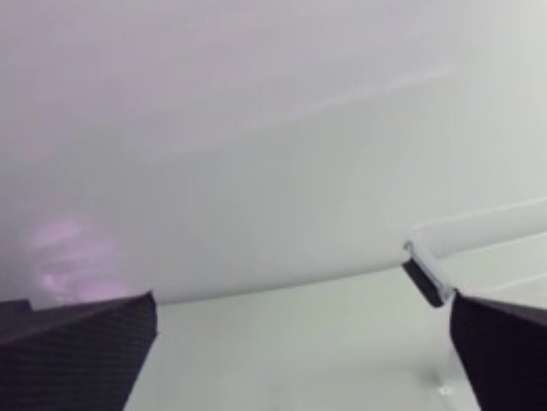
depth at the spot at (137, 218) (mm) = 824
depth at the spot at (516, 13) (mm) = 736
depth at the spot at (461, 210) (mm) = 824
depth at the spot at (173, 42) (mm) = 751
